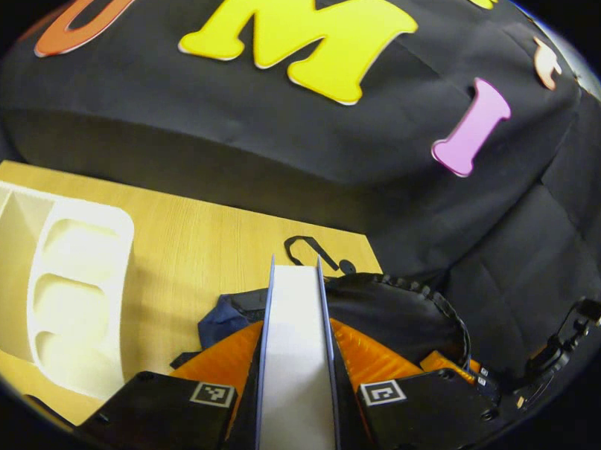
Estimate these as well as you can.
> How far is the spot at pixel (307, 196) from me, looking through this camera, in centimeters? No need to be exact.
Roughly 56 cm.
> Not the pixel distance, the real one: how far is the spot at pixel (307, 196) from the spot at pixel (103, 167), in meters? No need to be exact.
Roughly 0.48 m.
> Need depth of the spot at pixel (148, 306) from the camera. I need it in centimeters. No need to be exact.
Roughly 29 cm.
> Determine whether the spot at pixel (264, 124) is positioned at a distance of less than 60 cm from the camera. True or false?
True.
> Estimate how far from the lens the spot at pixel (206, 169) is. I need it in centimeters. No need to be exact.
Roughly 44 cm.
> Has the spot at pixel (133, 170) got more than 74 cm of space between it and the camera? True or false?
False.
